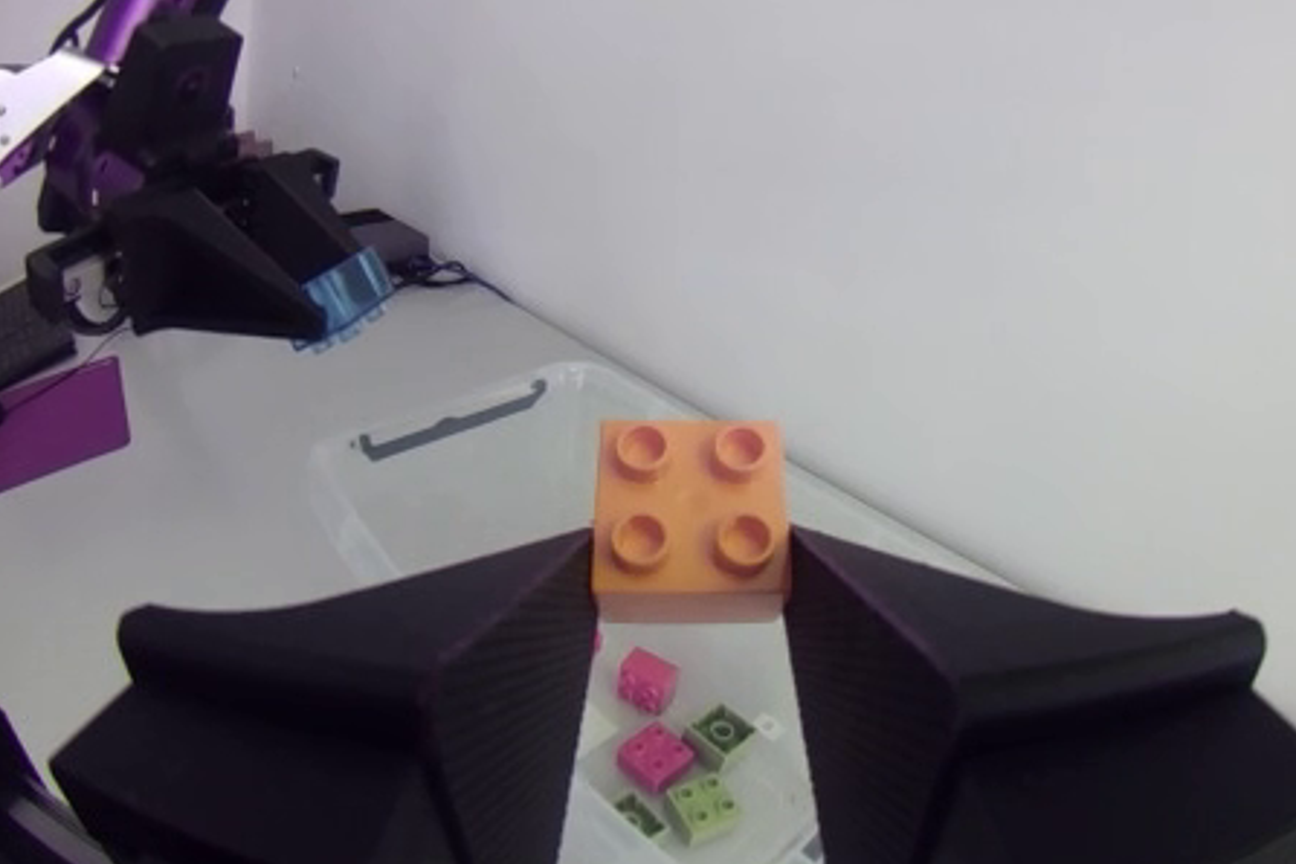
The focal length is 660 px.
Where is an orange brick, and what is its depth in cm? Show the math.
Position in the image: (691, 532)
Edges: (690, 421), (690, 619)
Size in pixels = 619 - 421 = 198 px
Real size ~ 3.3 cm
Depth = focal length * real size / size in pixels = 660 * 3.3 / 198 = 11.0 cm
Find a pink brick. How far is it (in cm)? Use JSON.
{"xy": [653, 755], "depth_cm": 32.0}
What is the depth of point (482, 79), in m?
0.885
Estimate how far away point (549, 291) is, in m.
0.888
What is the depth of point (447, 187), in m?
1.014
